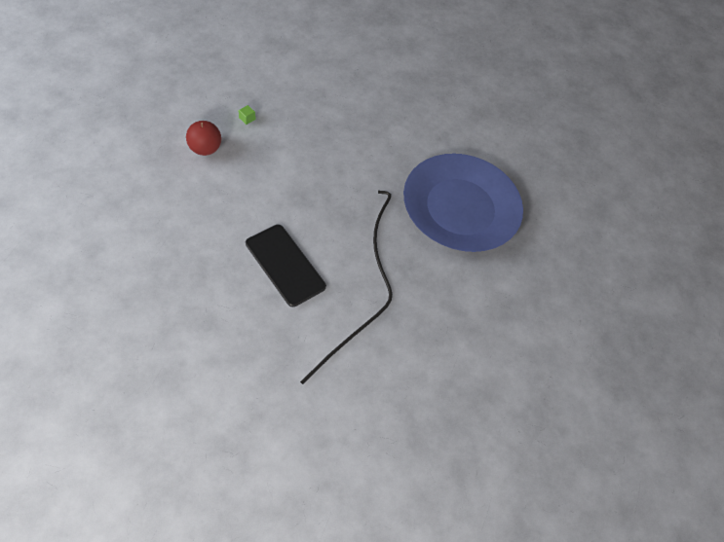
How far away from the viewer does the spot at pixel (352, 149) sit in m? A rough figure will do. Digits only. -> 1.25
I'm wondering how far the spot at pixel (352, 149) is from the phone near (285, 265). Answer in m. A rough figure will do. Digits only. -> 0.30
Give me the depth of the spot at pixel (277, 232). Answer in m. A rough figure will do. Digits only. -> 1.12
